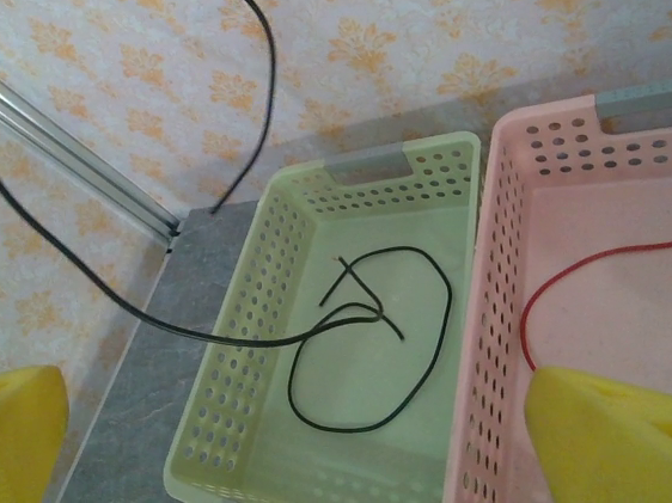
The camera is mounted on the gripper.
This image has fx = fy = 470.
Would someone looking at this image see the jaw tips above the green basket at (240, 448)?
Yes
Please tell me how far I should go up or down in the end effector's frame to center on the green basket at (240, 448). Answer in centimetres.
Down: 27.8 cm
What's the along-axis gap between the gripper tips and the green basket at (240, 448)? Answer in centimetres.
19.6 cm
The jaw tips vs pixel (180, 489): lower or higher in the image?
Higher
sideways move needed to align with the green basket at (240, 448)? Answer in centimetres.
Left: 4.6 cm
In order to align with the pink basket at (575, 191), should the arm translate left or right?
Right
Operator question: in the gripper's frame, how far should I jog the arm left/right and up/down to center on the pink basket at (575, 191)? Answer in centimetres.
Right: 22.2 cm / down: 7.4 cm
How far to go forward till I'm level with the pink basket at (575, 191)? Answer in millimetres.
269 mm
